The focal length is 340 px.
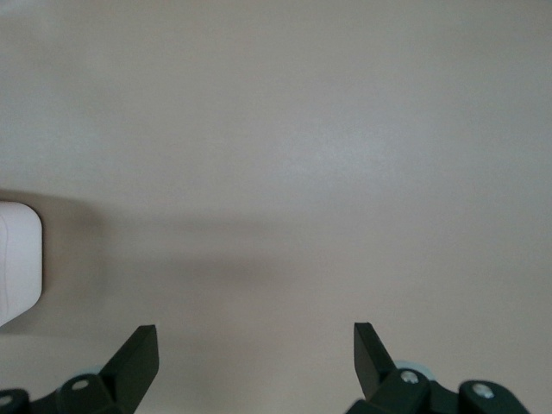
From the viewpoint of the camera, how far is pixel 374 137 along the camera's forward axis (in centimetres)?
56.6

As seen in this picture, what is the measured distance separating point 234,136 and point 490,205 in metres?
0.46

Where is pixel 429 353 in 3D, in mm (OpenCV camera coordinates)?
(271, 260, 594)

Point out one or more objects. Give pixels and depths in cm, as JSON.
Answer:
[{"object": "lid", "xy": [17, 259], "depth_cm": 51.3}]

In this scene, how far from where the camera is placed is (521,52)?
547mm

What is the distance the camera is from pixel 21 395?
0.11m

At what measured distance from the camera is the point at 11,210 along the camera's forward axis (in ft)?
1.71

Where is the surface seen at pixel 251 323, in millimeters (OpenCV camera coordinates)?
(-48, 206, 598)

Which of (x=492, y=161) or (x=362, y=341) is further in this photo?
(x=492, y=161)

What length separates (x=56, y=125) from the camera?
0.58 meters

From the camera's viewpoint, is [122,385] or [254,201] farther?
[254,201]

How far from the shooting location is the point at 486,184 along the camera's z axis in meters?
0.57

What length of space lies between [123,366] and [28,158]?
61.8 centimetres

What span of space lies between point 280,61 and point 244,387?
1.908 feet

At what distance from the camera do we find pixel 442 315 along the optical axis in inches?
23.14

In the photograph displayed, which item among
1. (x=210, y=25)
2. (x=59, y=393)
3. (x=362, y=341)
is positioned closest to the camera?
(x=59, y=393)

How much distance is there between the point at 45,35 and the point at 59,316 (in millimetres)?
494

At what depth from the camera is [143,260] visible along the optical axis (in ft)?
1.94
